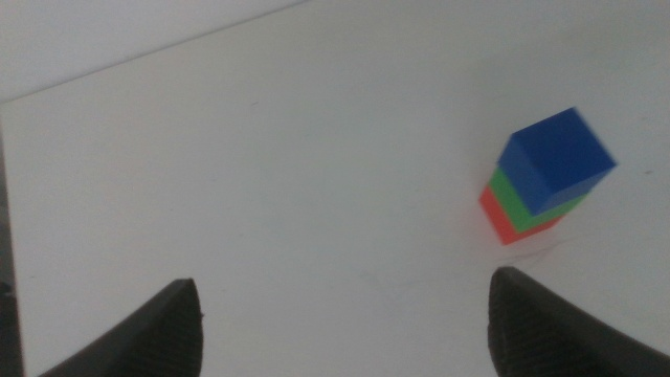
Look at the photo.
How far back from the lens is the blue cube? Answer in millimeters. 321 mm
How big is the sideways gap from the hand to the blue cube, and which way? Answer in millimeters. right: 144 mm
